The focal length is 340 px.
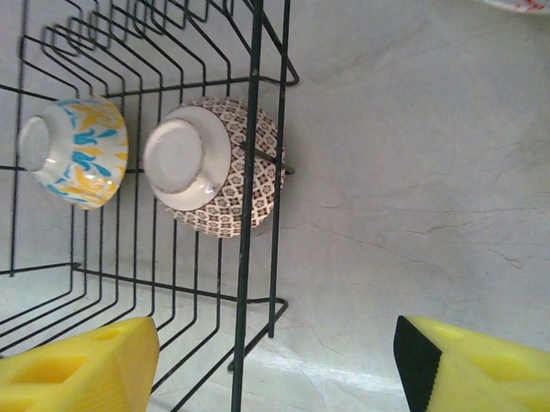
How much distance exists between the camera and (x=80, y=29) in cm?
40.3

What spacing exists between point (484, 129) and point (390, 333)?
0.158 metres

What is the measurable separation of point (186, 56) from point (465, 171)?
26.6 cm

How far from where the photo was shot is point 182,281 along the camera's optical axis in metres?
0.334

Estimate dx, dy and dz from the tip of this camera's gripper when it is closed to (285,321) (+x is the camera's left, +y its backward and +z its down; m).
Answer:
(-0.011, -0.193, 0.062)

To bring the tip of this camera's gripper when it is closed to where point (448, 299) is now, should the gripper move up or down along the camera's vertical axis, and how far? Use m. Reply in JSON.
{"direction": "down", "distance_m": 0.029}

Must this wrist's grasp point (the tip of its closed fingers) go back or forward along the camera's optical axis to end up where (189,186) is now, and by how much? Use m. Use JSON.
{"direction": "forward", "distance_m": 0.130}

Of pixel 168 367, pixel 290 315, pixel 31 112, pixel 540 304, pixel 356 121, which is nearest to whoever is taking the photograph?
pixel 540 304

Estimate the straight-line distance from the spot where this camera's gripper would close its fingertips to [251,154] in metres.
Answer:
0.099

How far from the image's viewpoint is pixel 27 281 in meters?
0.450

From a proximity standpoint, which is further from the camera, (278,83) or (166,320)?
(166,320)

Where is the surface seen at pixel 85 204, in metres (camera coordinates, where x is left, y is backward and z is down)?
(0.190, -0.344, -0.003)

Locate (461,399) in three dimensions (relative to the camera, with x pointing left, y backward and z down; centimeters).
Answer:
(-3.5, -6.2, 3.6)

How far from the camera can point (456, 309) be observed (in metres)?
0.230

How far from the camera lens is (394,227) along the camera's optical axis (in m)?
0.249

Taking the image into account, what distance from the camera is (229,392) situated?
12.15 inches

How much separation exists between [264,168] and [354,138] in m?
0.077

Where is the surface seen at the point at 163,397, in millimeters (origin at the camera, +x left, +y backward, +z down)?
(110, -343, 195)

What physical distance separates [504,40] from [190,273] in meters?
0.311

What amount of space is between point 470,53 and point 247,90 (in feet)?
0.568

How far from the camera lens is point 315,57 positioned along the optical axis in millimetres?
278

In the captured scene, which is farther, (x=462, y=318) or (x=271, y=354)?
(x=271, y=354)

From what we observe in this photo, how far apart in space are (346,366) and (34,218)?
43.0cm

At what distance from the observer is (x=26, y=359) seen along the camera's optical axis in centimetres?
6.8

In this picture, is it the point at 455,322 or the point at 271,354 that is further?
the point at 271,354

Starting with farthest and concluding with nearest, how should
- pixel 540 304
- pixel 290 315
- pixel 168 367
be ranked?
pixel 168 367, pixel 290 315, pixel 540 304

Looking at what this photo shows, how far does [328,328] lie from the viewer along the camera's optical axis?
0.269 m
